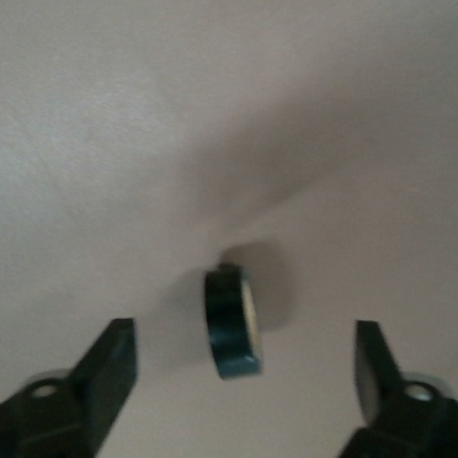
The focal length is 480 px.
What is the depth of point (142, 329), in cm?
26.2
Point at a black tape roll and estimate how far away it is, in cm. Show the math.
Position in the image: (233, 321)
Edges: (223, 265), (238, 377)
Apparent size = √((238 - 223)² + (377 - 265)²) = 113 px
Actual size ≈ 5.3 cm
Distance from the camera = focal length · actual size / apparent size = 480 · 5.3 / 113 = 22.5 cm
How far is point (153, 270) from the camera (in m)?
0.253
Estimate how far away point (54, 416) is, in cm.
10.0
